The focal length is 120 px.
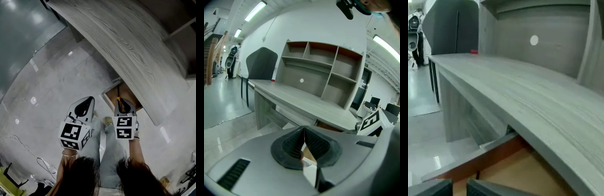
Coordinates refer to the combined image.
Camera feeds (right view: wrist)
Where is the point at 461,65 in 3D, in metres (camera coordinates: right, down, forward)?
(-0.125, -0.100, 0.329)

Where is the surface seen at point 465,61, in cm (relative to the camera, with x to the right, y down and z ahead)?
(-13.8, -13.7, 41.2)

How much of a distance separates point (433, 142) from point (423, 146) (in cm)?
8.8

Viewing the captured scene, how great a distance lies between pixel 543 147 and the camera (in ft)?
0.286

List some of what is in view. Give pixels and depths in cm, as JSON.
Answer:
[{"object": "drawer", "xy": [469, 161], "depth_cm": 16.1}]

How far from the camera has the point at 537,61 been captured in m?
0.606

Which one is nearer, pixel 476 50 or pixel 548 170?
pixel 548 170

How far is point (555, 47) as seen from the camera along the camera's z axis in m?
0.526

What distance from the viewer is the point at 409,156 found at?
23.91 inches

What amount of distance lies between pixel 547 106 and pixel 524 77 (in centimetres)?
14.1

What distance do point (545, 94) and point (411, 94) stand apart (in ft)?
4.506

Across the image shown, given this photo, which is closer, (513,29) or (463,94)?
(463,94)

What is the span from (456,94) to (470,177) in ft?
2.143

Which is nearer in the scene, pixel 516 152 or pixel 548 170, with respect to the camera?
pixel 548 170

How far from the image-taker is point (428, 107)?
838mm

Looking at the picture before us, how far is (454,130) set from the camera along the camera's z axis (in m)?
0.852

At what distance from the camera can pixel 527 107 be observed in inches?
5.33

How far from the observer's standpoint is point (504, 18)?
2.343 ft
